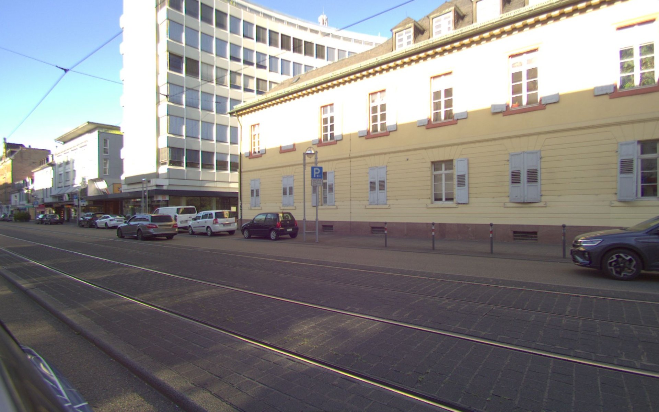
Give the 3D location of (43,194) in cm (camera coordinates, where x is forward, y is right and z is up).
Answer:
(6810, -5585, 207)

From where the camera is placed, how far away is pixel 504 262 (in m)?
9.65

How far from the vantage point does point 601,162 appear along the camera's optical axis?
12.4 metres

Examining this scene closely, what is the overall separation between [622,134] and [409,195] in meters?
8.34

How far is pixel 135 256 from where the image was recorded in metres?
11.1

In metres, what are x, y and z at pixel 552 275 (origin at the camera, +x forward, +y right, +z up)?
(7.68, 5.11, -1.54)

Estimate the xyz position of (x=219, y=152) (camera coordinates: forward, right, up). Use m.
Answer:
(39.23, -12.01, 5.83)

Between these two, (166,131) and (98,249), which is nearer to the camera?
(98,249)

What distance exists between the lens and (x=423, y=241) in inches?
620

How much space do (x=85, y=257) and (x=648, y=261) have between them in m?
15.1

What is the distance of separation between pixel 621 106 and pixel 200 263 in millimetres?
14987

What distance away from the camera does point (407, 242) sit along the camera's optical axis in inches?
607

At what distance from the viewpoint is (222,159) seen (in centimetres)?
3955

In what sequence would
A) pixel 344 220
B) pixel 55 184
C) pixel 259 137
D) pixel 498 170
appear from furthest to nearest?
pixel 55 184 > pixel 259 137 > pixel 344 220 > pixel 498 170

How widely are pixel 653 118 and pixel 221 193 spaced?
1361 inches

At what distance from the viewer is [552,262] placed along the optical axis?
9638 mm

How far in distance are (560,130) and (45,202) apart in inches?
3329

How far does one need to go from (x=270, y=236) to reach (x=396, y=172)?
7248 mm

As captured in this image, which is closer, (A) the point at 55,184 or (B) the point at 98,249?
(B) the point at 98,249

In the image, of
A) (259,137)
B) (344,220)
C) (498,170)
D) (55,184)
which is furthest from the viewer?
(55,184)

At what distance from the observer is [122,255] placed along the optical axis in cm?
1131

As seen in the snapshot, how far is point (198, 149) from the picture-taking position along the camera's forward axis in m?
37.5

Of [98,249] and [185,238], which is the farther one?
[185,238]
